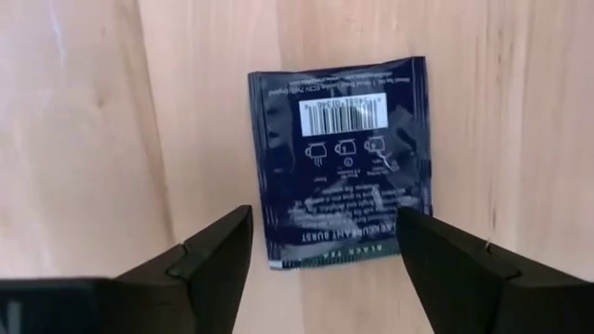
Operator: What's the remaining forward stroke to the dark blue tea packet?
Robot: 0.7 cm
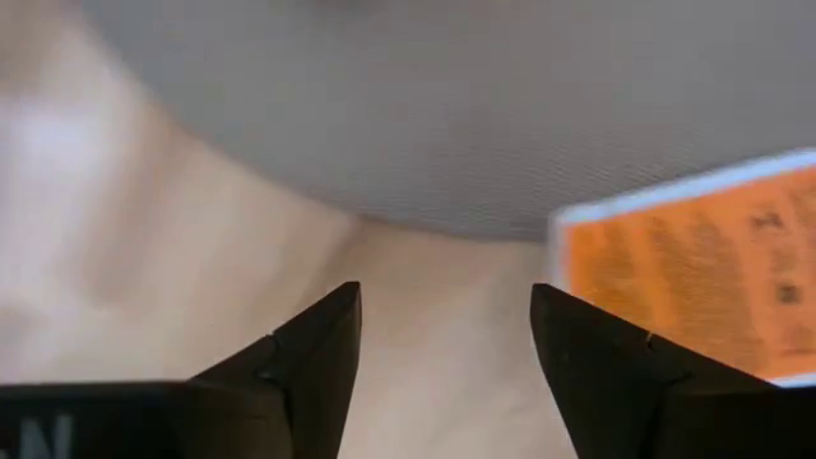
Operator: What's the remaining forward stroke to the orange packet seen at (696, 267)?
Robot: 0.9 cm
